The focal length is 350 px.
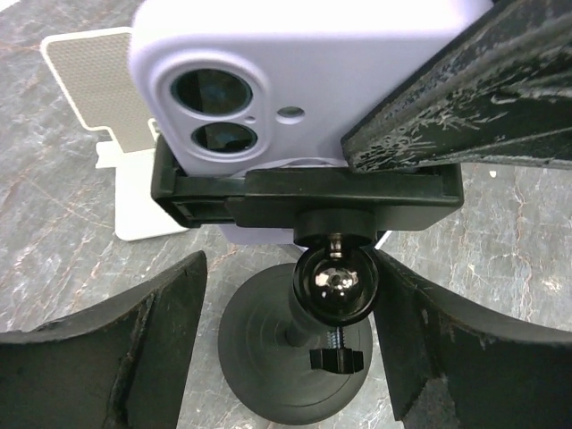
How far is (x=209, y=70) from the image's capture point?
6.6 centimetres

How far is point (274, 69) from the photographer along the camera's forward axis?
6.5cm

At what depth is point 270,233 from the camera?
0.145 m

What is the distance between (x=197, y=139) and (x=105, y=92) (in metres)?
0.208

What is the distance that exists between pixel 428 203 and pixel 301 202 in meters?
0.035

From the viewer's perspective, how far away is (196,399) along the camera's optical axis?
0.248 m

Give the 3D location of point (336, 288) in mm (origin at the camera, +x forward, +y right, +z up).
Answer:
(103, 13, -21)

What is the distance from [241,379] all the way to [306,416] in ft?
0.168

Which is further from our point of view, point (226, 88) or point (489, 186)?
point (489, 186)

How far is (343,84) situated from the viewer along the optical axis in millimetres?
70

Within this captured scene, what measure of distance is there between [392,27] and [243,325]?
228mm

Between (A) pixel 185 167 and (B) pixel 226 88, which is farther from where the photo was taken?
(A) pixel 185 167

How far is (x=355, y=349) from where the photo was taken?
25.9 centimetres

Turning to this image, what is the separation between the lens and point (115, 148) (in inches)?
11.07

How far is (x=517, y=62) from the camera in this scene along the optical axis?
0.175 feet

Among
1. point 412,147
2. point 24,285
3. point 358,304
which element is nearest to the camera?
point 412,147

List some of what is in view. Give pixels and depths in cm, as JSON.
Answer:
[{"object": "lavender phone", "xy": [295, 81], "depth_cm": 6.8}, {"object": "black phone stand", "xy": [295, 375], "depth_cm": 24.5}, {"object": "ball joint", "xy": [335, 281], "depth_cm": 10.3}]

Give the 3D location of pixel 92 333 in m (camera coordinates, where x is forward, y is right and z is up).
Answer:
(0.068, -0.039, -0.023)
